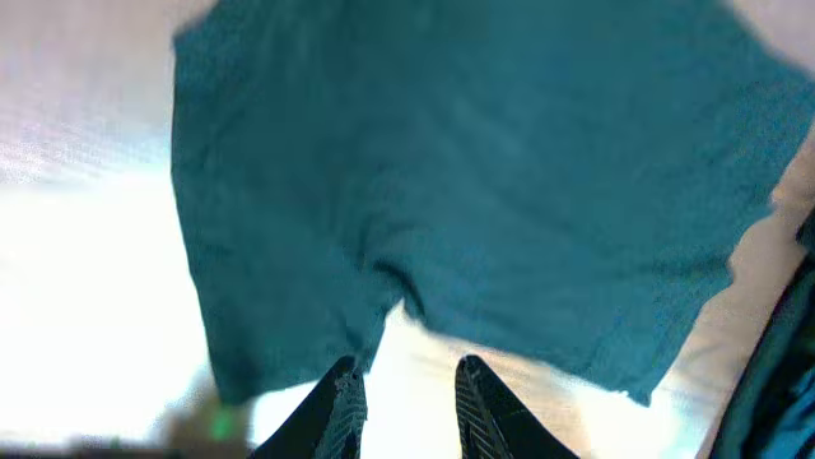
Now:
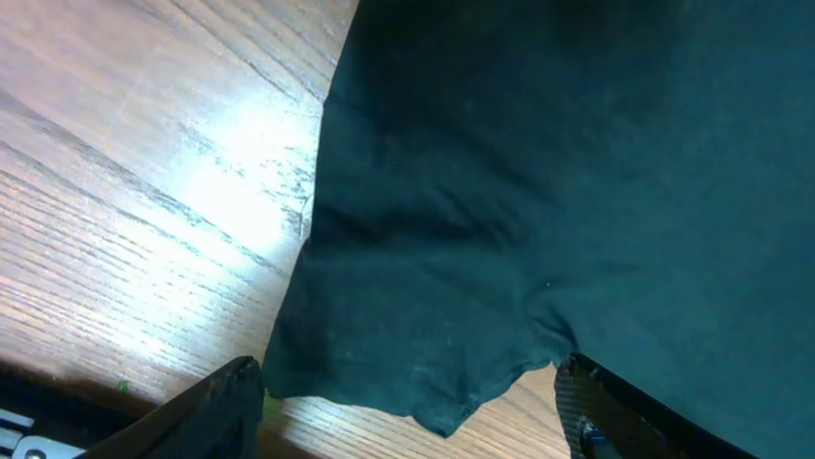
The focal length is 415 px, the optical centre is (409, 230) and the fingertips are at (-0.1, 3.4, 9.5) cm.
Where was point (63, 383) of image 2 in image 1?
[68, 455]
